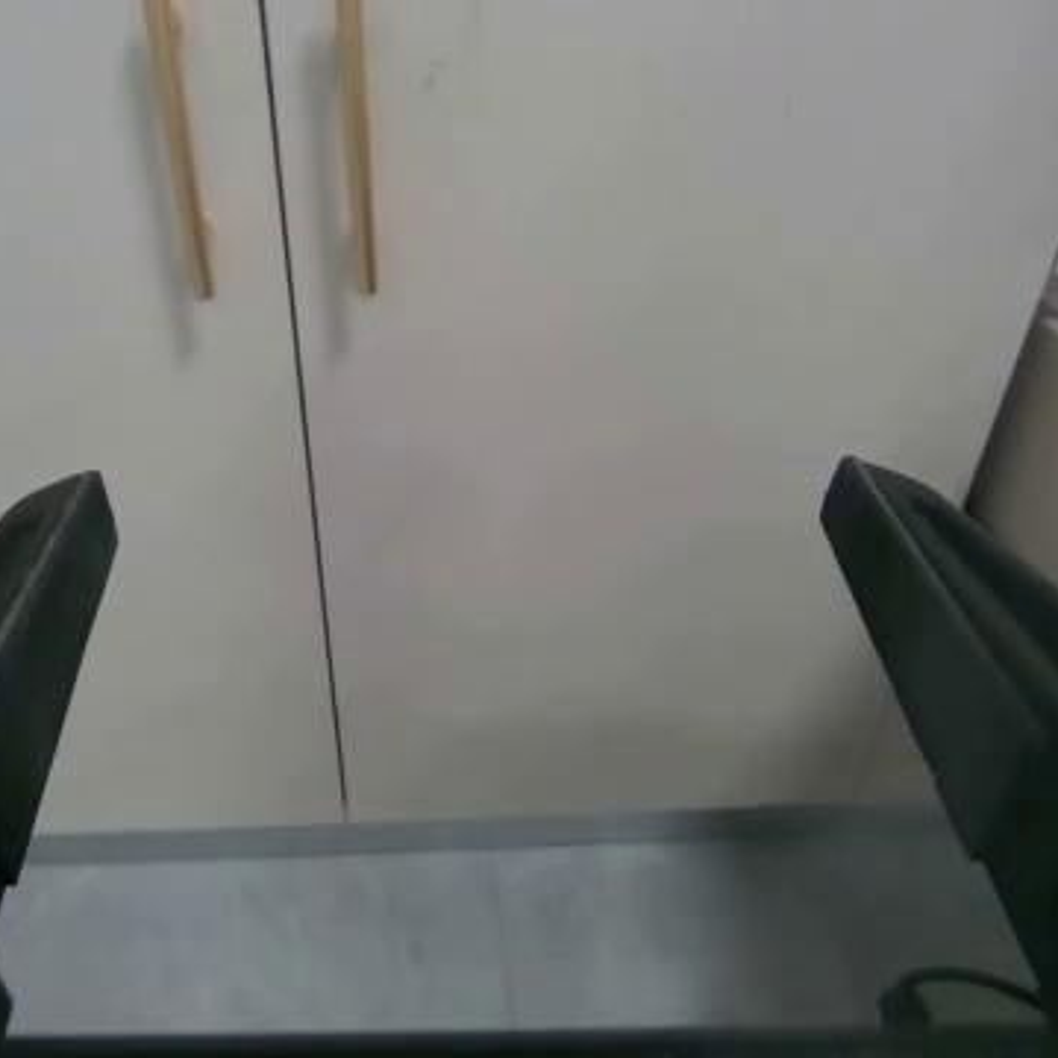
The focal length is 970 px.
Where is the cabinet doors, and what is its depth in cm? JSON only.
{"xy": [645, 354], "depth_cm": 52.8}
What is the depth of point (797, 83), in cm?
44.7
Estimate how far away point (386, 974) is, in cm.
77.6
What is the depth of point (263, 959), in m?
0.786
